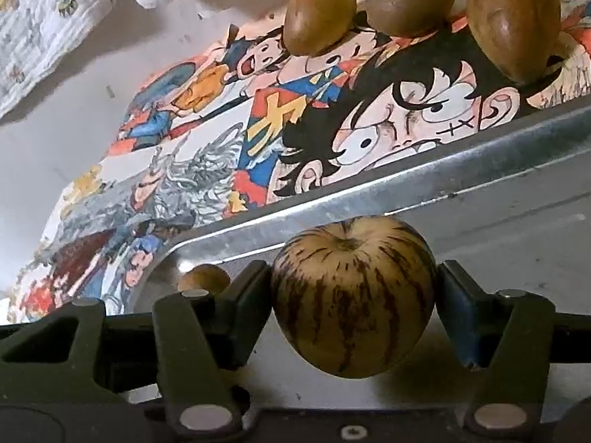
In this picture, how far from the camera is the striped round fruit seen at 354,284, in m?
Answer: 0.114 meters.
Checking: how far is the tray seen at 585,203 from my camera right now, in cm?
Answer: 17.7 centimeters.
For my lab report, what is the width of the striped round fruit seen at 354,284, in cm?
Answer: 4.1 centimeters.
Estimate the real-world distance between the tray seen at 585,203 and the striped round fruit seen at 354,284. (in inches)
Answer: 4.3 inches.
